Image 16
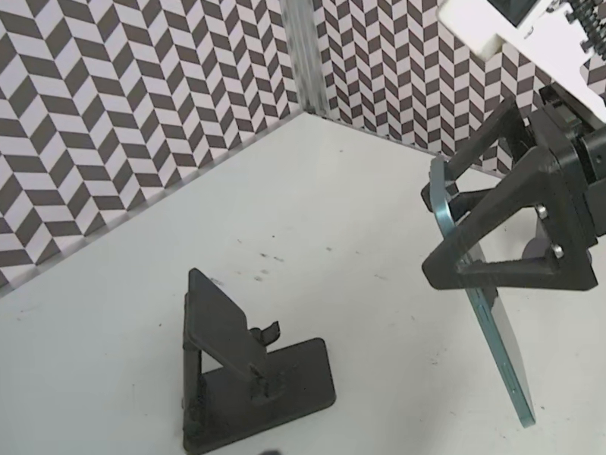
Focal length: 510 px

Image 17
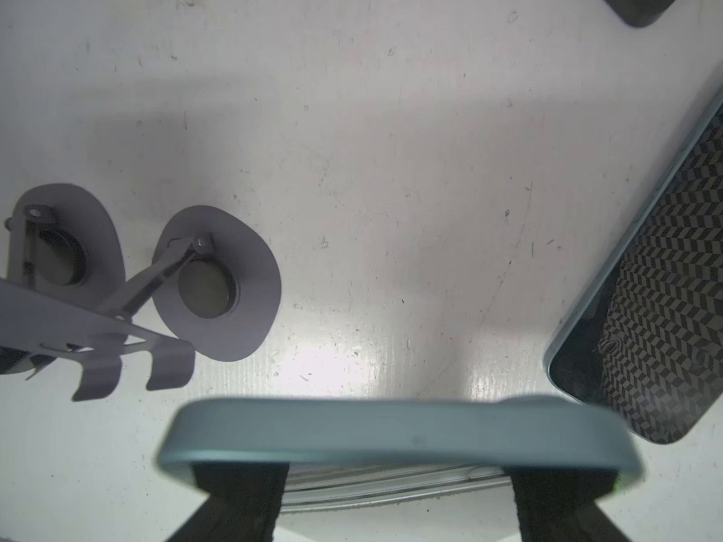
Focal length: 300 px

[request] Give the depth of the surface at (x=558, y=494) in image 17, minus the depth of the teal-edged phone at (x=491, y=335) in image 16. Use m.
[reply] -0.182 metres
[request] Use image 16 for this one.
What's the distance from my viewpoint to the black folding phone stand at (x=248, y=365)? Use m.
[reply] around 0.456 metres
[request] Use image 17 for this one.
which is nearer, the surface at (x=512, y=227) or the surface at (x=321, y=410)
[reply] the surface at (x=321, y=410)
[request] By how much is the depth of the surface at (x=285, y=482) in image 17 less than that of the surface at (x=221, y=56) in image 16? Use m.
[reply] 0.700 metres
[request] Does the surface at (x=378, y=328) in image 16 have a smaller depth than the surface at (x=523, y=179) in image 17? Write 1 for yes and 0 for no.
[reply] 0
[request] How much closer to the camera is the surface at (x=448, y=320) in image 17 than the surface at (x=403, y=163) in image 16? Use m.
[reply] 0.581 metres
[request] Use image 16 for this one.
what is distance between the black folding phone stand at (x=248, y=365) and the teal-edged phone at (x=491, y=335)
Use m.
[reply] around 0.251 metres
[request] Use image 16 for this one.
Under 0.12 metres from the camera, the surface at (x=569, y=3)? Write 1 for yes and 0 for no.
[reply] 0
